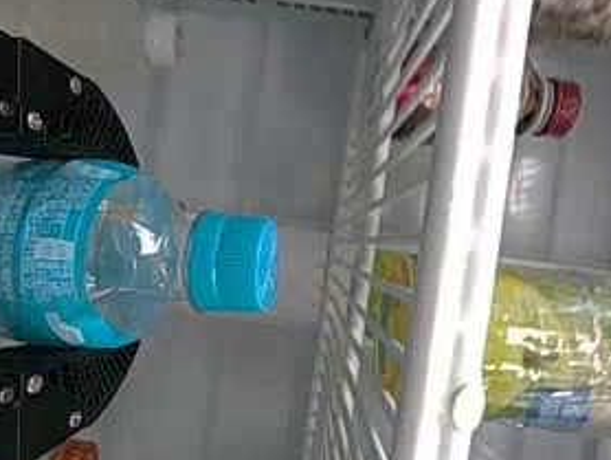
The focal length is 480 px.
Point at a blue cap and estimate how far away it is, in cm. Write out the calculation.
Pixel: (231, 260)
Edge pixels: (231, 214), (231, 311)
Apparent span = 311 − 214 = 97 px
Physical span ≈ 3.1 cm
Distance from the camera = focal length × physical span / apparent span = 480 × 3.1 / 97 = 15.3 cm
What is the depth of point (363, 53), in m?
0.42
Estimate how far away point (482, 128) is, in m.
0.10
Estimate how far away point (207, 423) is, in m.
0.45
